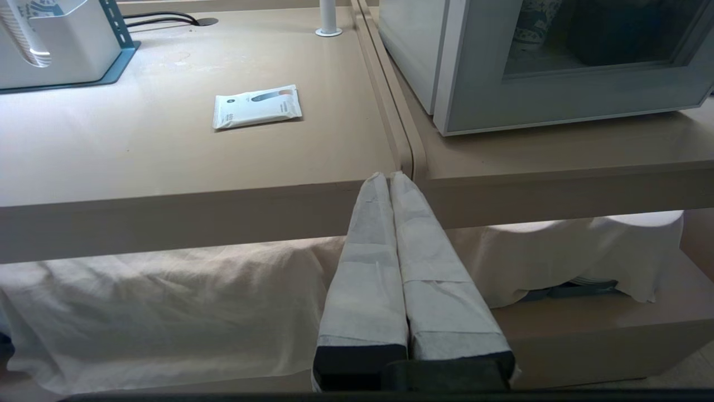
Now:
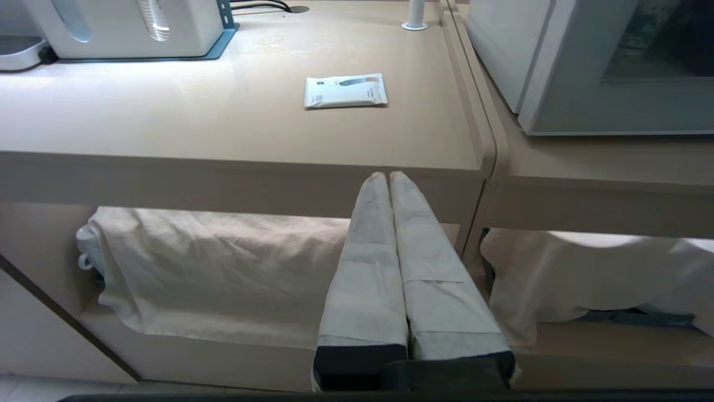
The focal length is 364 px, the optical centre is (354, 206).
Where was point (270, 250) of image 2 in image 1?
[205, 280]
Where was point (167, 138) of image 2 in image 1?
[54, 179]
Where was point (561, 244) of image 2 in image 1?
[494, 233]
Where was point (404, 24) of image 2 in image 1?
[318, 31]
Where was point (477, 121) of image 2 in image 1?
[392, 128]
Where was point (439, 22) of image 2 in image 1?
[353, 26]
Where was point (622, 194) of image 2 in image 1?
[536, 184]
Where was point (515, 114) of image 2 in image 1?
[430, 115]
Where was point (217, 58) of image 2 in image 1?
[115, 82]
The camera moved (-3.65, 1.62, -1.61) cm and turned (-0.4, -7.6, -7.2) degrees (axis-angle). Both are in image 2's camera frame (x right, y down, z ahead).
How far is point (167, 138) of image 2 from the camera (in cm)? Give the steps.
Match in image 1: (54, 179)
Lens distortion: small
With the camera's turn undone = (54, 179) rotated by (0.4, 7.6, 7.2) degrees = (132, 148)
Shift in x = 132 - 167 = -35 px
Pixels from centre = 132 - 354 = -222 px
Depth = (focal length × move right - pixels from centre × move ahead) / shift = (364 × (-3.65) - (-222) × (-1.61)) / (-35) = (-1328.6 - 357.42) / (-35) = -1686.02 / (-35) = 48.2 cm
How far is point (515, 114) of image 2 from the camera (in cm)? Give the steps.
Match in image 1: (430, 115)
Lens distortion: small
With the camera's turn undone = (430, 115) rotated by (0.4, 7.6, 7.2) degrees = (494, 122)
Shift in x = 494 - 515 = -21 px
Pixels from centre = 494 - 354 = 140 px
Depth = (focal length × move right - pixels from centre × move ahead) / shift = (364 × (-3.65) - 140 × (-1.61)) / (-21) = (-1328.6 - (-225.4)) / (-21) = -1103.2 / (-21) = 52.5 cm
